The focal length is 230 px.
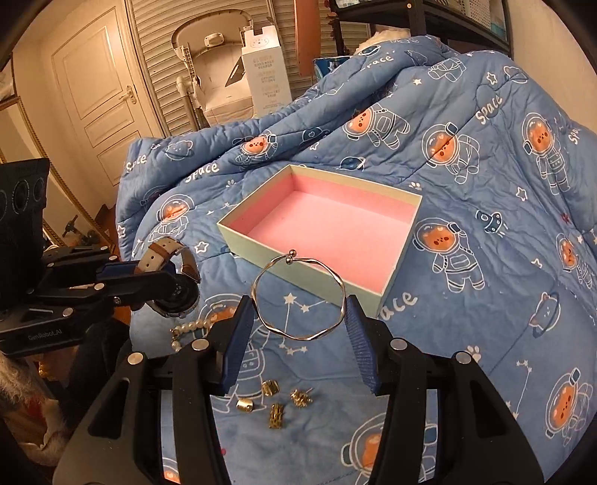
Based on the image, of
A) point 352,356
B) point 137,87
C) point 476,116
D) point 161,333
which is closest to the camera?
point 352,356

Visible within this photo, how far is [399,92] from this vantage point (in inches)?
11.24

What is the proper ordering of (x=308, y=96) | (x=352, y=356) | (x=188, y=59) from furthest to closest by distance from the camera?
(x=188, y=59), (x=308, y=96), (x=352, y=356)

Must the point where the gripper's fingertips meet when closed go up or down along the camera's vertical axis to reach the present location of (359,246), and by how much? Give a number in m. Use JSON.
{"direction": "up", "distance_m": 0.030}

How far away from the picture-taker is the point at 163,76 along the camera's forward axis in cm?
96.5

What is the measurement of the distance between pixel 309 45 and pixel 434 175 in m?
0.753

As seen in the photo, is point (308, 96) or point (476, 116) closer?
point (476, 116)

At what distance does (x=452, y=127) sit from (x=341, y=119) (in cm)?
21.0

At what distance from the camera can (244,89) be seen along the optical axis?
3.566 ft

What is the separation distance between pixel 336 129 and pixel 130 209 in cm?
43.3

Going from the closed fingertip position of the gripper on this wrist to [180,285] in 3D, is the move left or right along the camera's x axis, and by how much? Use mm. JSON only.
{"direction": "left", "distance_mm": 82}

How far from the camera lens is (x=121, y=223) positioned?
375 mm

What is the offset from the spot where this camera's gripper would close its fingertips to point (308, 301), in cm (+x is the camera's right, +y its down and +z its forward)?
(0.9, 2.5, 9.7)

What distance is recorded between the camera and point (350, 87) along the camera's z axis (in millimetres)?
341

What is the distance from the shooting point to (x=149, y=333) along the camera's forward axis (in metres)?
0.208

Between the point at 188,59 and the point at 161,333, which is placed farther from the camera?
the point at 188,59

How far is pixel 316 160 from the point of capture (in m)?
0.410

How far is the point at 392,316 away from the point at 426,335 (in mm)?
39

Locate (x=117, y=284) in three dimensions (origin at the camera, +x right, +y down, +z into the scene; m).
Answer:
(-0.105, 0.025, 0.101)

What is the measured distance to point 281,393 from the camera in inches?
6.46

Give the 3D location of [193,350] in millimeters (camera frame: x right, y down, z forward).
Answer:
(-38, 40, 71)

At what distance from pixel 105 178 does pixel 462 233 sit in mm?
2659

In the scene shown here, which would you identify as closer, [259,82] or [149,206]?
[149,206]

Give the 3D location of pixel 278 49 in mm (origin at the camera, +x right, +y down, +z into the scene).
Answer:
(-52, -523, 464)

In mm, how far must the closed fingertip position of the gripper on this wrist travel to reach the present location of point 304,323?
90

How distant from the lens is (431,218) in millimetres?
276

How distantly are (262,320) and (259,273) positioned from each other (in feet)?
0.218
